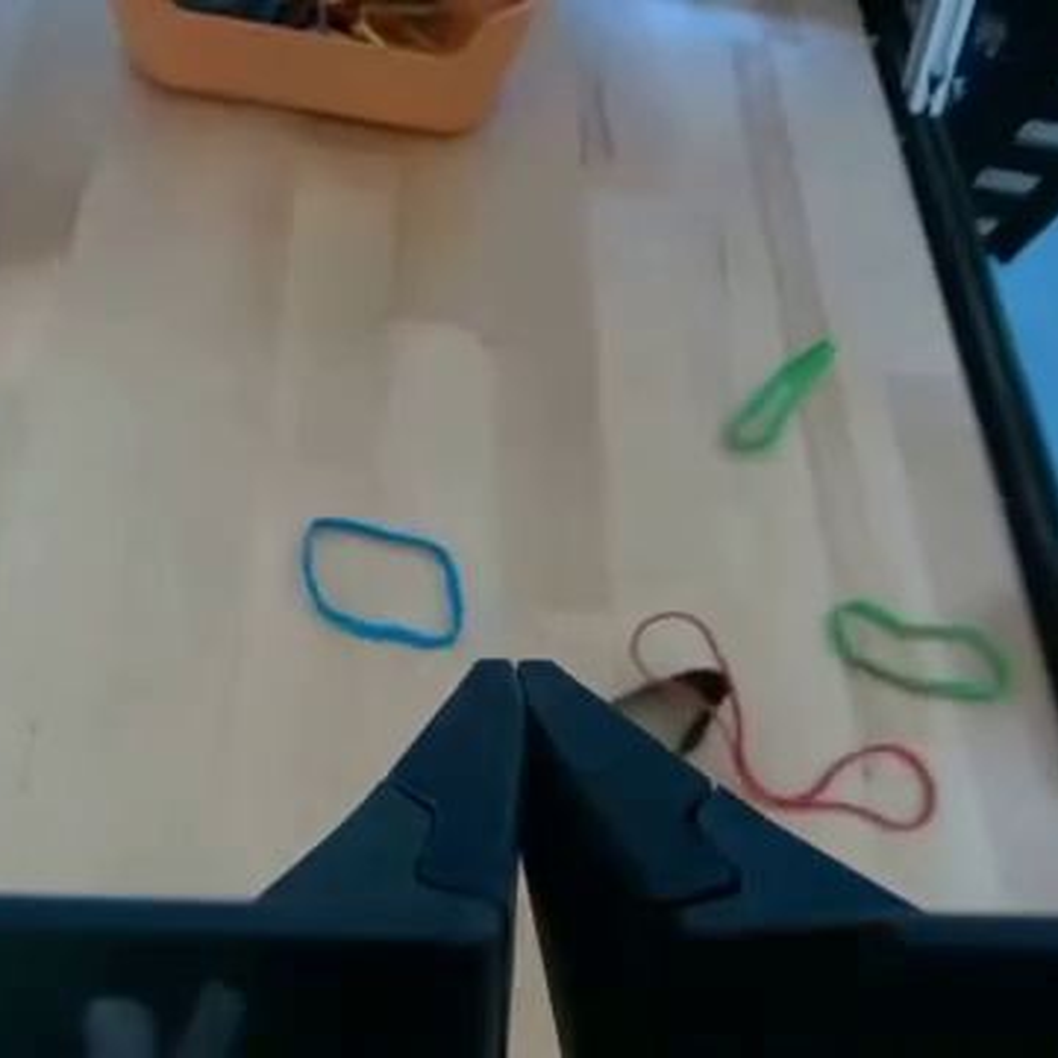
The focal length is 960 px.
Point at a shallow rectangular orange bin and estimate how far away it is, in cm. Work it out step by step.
Pixel: (221, 57)
Opposite edges: (136, 66), (506, 66)
Apparent size = 506 − 136 = 370 px
Actual size ≈ 17.3 cm
Distance from the camera = focal length × actual size ÷ apparent size = 960 × 17.3 ÷ 370 = 44.9 cm
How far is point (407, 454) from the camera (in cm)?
38.8
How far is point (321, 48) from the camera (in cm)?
42.3
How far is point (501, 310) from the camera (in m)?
0.429
